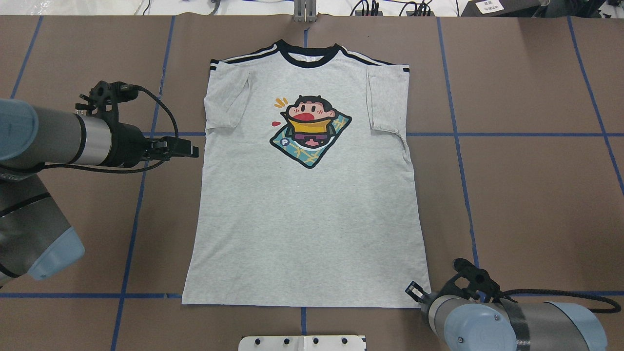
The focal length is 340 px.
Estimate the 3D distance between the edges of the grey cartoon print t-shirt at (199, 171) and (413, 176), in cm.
53.7
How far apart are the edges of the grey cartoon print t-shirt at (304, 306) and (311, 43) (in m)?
0.72
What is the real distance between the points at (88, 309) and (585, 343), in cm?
88.7
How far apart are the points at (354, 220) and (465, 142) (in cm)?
36.6
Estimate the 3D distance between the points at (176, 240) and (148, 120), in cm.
33.7
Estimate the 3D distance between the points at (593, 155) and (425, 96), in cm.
45.6
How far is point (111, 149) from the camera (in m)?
0.52
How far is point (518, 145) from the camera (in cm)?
89.5
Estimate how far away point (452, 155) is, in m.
0.89
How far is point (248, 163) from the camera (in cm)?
86.5
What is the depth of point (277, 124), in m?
0.91
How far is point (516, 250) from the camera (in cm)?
79.6
